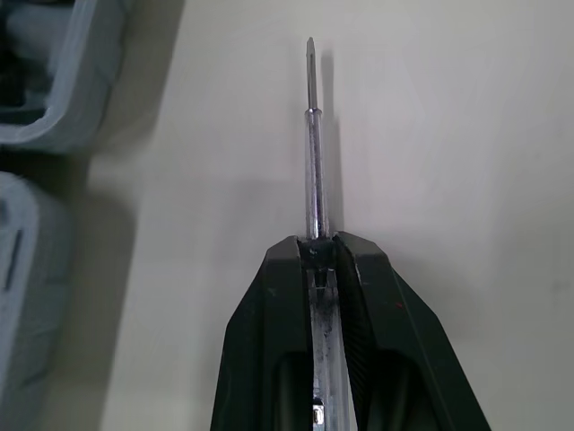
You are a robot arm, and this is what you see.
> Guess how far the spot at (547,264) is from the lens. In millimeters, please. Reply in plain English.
98mm.
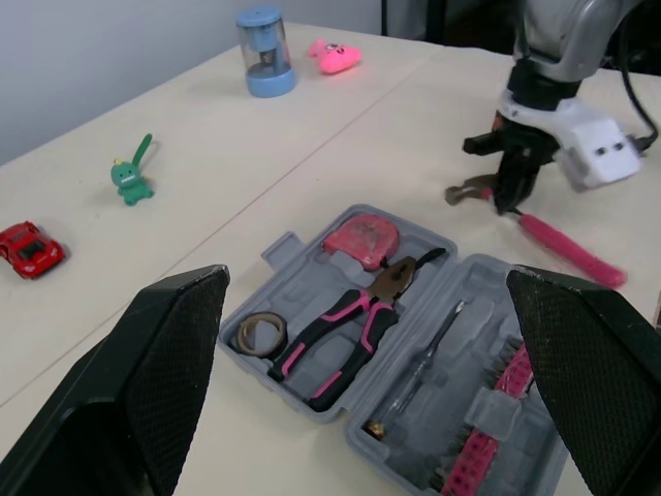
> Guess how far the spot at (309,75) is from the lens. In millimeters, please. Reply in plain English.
696mm.
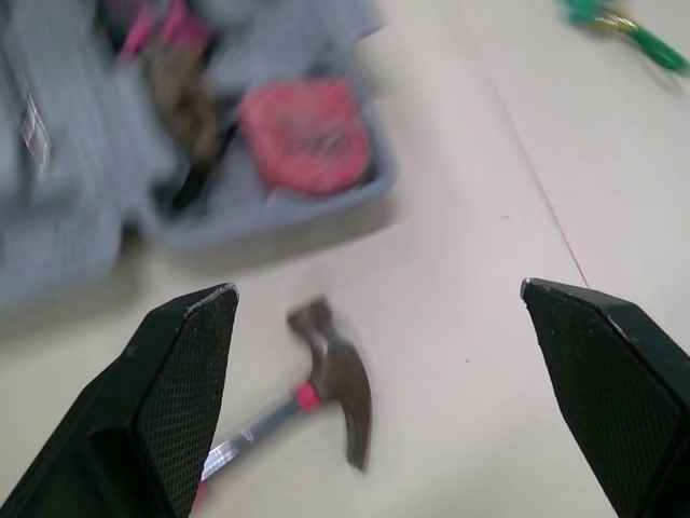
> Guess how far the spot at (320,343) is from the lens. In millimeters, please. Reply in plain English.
191mm.
